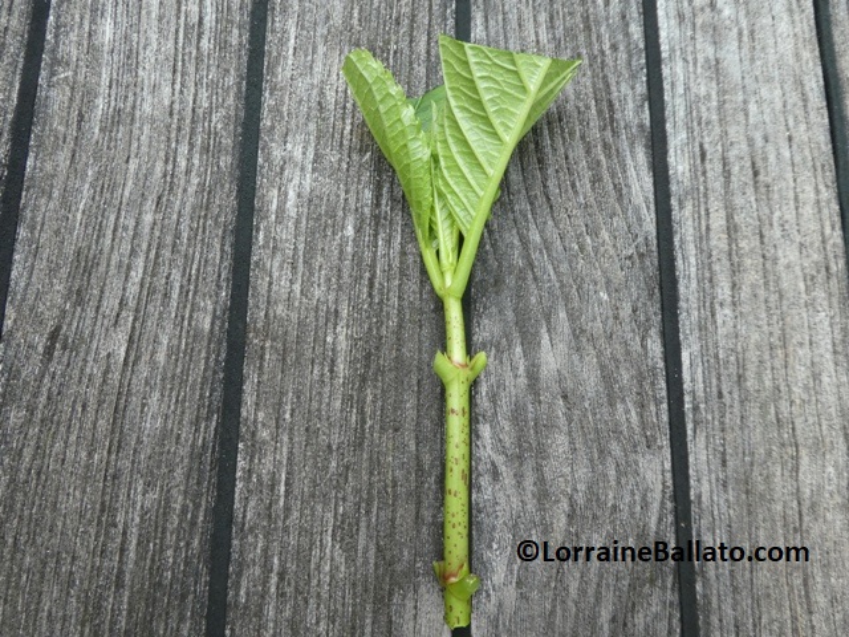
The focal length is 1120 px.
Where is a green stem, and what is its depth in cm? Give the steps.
Location: (458, 467)
Opposite edges: (455, 297), (455, 627)
Apparent size = 627 − 297 = 330 px
Real size ≈ 7.8 cm
Distance = focal length × real size ÷ apparent size = 1120 × 7.8 ÷ 330 = 26.5 cm
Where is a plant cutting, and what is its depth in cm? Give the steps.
Location: (454, 219)
Opposite edges: (450, 625), (458, 40)
Apparent size = √((458 − 450)² + (625 − 40)²) = 585 px
Real size ≈ 14.2 cm
Distance = focal length × real size ÷ apparent size = 1120 × 14.2 ÷ 585 = 27.2 cm
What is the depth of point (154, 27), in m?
0.296
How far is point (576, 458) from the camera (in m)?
0.275
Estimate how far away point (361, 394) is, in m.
0.276
